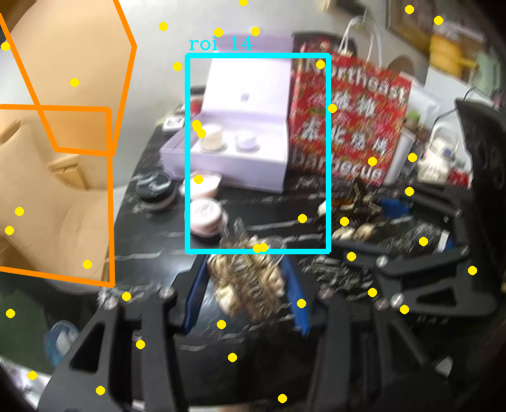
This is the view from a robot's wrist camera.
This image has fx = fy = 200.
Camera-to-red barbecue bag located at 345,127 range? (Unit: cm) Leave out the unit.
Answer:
31.7
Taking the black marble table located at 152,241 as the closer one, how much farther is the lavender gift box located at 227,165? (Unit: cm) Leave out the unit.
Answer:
6.5
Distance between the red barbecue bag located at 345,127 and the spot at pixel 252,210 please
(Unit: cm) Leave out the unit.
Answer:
23.9
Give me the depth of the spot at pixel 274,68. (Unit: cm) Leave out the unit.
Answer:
42.9
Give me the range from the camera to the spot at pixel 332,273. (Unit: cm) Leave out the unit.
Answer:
22.2
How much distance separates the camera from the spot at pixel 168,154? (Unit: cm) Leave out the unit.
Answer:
31.2
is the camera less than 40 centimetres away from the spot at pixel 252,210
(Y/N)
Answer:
Y
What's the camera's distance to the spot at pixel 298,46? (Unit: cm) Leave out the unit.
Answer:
45.3
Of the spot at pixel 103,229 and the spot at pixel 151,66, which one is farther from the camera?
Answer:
spot at pixel 103,229
